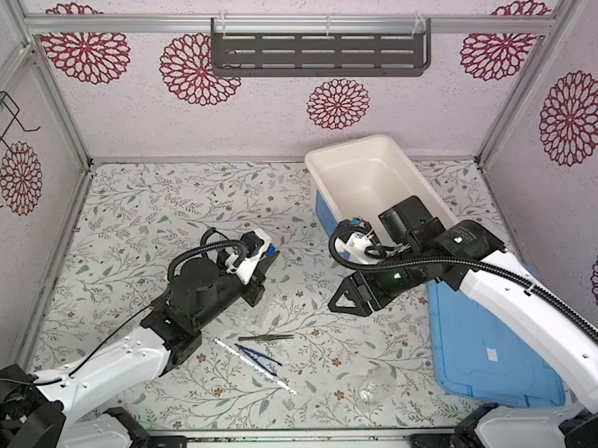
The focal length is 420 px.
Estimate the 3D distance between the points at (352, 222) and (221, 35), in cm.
54.3
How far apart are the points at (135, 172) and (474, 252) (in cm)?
94.5
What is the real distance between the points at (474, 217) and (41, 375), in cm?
103.2
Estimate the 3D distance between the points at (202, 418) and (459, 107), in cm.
99.5
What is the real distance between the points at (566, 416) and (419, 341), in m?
0.399
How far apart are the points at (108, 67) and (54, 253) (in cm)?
49.4
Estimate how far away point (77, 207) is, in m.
1.154
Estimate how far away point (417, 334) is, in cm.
90.6
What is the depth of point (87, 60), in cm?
103.0
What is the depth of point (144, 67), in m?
1.049
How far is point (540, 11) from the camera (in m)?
0.952
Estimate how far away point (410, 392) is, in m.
0.832
